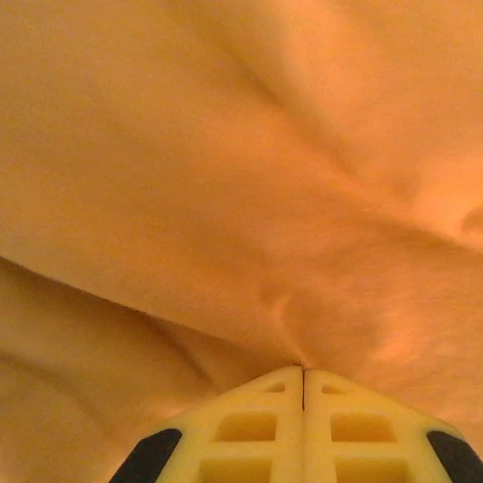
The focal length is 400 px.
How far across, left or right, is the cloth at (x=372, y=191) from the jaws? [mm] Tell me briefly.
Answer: About 17 mm to the right, I think.
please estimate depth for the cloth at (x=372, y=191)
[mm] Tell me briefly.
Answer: Its depth is about 98 mm.
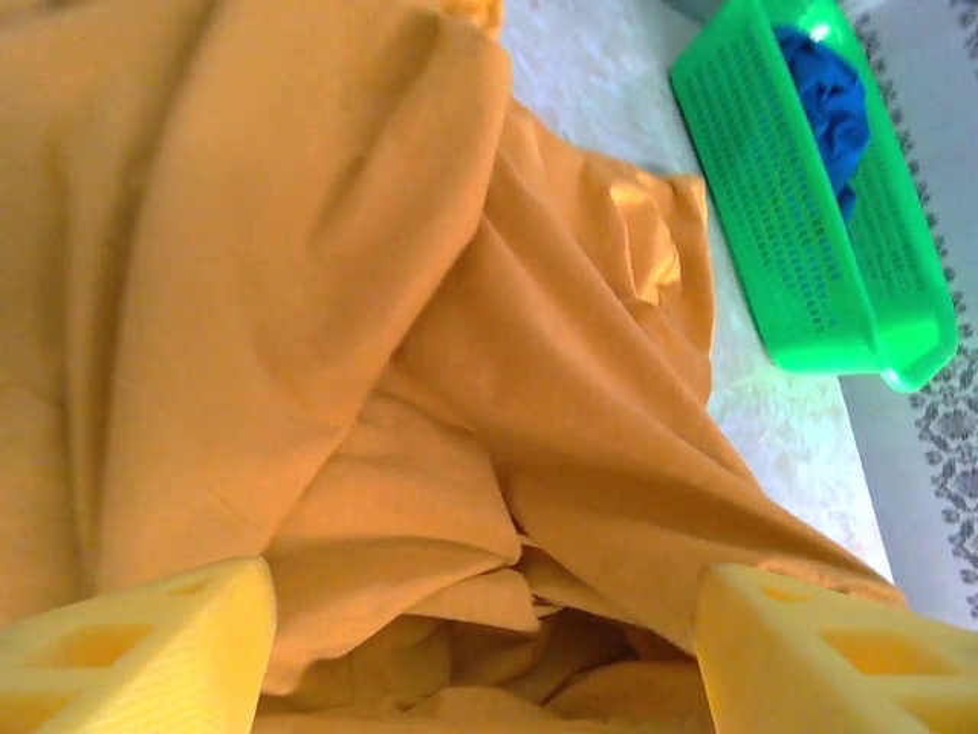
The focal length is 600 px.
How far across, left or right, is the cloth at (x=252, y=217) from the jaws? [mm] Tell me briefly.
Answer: About 89 mm to the left, I think.
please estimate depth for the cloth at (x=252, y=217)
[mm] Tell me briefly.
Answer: Its depth is about 231 mm.
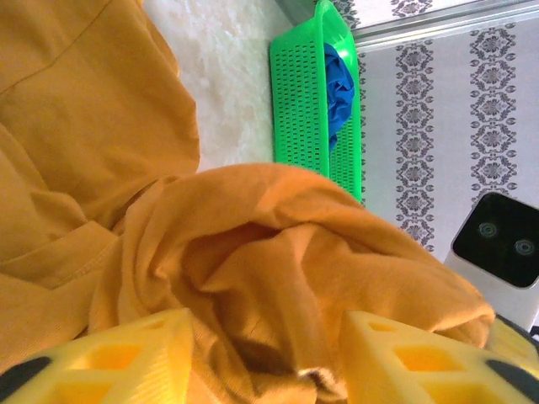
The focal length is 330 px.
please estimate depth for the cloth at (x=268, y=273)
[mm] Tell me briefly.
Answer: Its depth is about 106 mm.
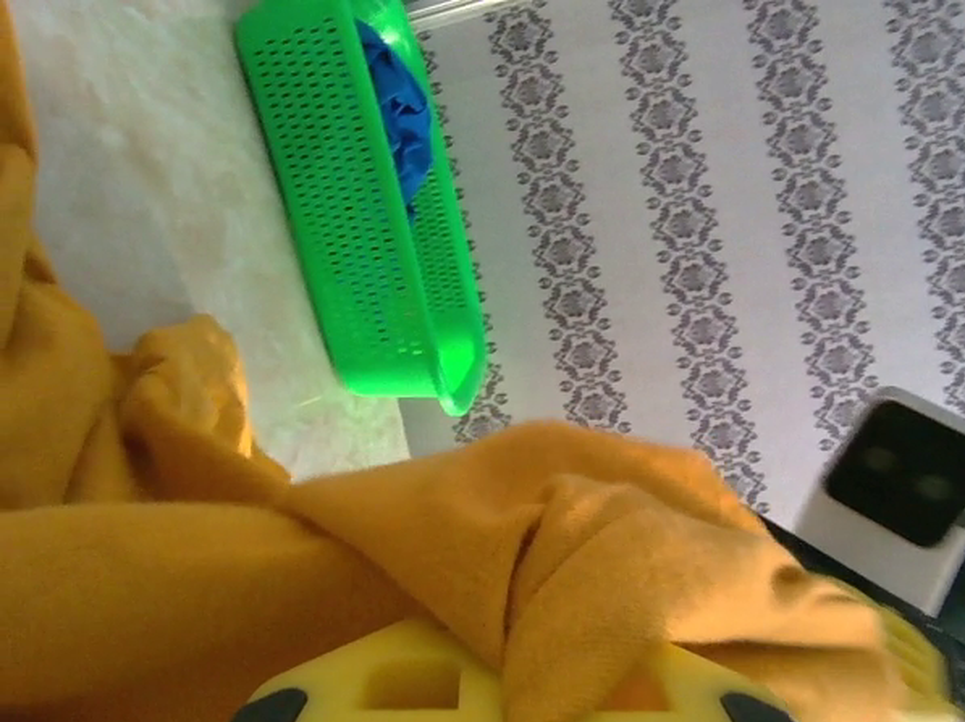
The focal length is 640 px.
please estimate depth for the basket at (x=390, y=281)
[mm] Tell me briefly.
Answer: Its depth is about 480 mm.
